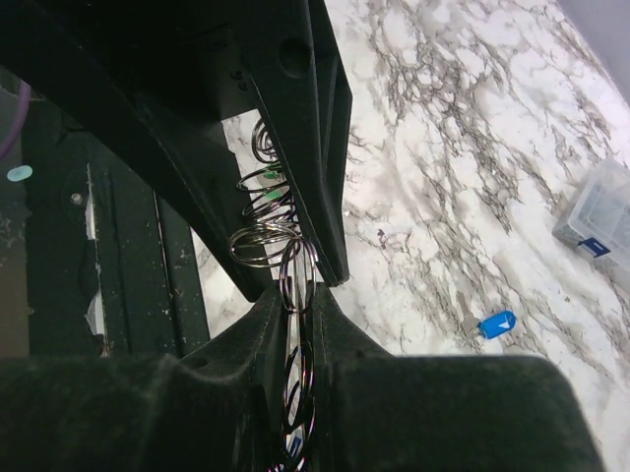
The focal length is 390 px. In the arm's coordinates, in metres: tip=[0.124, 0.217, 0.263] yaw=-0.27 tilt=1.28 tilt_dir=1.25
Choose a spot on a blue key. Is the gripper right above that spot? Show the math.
Blue key: at (499, 324)
Going straight down, the gripper lands at: (302, 289)
Offset right in the picture ≈ 0.258 m
Offset up in the picture ≈ 0.040 m (measured parallel to the ground, though from here the point appears below the landing spot)
Picture right, in the arm's axes = (cos(yaw), sin(yaw)) = (cos(-0.27), sin(-0.27)) = (0.964, -0.267)
Picture up, in the arm's axes = (-sin(yaw), cos(yaw)) = (0.267, 0.964)
Move = offset right * picture right + offset up * picture up = 0.258 * (0.964, -0.267) + 0.040 * (0.267, 0.964) = (0.259, -0.030) m
New position = tip + move = (0.124, 0.217) + (0.259, -0.030) = (0.383, 0.187) m
Length of the move = sqrt(0.259^2 + (-0.030)^2) = 0.261 m
Lined up (within 0.02 m)? 0.261 >= 0.02, so no
